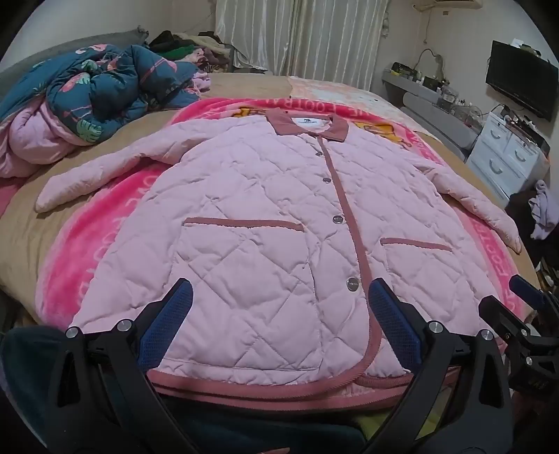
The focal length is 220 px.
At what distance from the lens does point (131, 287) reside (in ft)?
0.539

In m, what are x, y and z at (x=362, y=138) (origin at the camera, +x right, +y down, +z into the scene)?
(0.220, -0.222, 0.510)

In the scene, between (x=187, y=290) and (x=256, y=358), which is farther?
(x=256, y=358)

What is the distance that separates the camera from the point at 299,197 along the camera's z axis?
0.301 metres

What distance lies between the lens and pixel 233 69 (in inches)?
82.38

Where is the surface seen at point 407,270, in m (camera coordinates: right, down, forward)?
(0.151, 0.057, 0.215)

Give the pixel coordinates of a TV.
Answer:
(520, 81)

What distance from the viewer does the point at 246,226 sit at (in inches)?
9.40

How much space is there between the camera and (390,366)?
0.150 m

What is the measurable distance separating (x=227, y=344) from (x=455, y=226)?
1.301 ft

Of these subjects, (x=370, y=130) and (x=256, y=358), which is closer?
(x=256, y=358)

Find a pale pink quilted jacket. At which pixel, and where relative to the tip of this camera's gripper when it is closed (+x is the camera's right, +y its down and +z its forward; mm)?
[265, 209], offset (-17, -51, 141)

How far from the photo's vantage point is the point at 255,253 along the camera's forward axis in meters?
0.212

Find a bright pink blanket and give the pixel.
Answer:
(87, 251)

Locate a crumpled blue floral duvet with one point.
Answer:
[104,91]

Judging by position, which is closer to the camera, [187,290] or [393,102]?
[187,290]

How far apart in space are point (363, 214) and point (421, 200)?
0.163 m

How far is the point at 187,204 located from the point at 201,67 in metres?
2.064

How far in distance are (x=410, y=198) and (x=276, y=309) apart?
1.032 feet

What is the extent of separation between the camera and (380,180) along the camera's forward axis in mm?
372

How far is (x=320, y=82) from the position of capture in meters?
1.393
